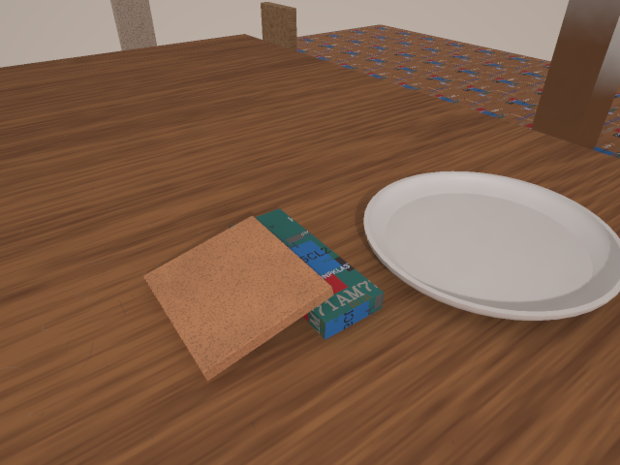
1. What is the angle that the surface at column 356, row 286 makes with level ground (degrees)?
0
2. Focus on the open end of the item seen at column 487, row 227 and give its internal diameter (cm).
18.5
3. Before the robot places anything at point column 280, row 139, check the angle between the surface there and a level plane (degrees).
0
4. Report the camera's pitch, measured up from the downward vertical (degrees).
55
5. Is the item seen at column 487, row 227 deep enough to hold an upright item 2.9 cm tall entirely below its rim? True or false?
False.
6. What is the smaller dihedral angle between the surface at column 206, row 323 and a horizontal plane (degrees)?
11
